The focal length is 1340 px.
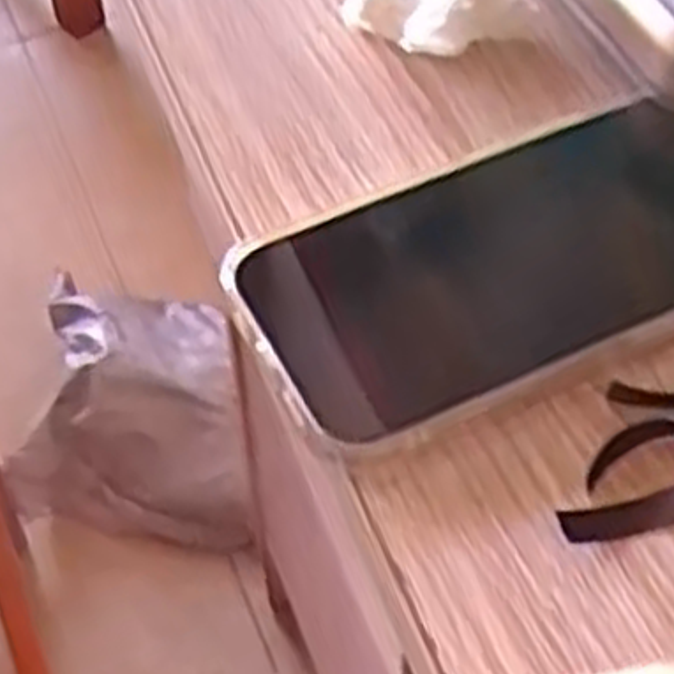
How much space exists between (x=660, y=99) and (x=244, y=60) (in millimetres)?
126

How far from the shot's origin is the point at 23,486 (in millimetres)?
1156

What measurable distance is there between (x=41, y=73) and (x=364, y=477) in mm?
1208

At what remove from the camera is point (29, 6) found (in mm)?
1554

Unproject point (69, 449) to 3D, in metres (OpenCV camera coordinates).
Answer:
(-0.225, 0.095, 1.148)

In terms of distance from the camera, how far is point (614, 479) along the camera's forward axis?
0.32 metres

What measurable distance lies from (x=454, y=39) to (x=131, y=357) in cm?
80.6

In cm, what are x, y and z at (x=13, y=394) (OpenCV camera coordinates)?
(-30.8, 5.5, 130.4)

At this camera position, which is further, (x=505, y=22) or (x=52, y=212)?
(x=52, y=212)

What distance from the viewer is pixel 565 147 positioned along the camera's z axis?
0.39m

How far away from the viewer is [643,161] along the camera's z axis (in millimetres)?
406

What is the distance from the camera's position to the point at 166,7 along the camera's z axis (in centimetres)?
43.6

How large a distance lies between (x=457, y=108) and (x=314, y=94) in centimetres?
4.3

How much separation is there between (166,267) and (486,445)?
1.03 meters

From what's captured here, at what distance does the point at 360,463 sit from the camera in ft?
1.05

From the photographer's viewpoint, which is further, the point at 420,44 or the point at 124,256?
the point at 124,256

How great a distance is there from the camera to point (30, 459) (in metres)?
1.15

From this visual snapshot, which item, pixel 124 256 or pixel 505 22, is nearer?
pixel 505 22

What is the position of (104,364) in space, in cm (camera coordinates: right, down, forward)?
(-19.2, 2.3, 112.8)

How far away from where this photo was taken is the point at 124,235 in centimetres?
134.0
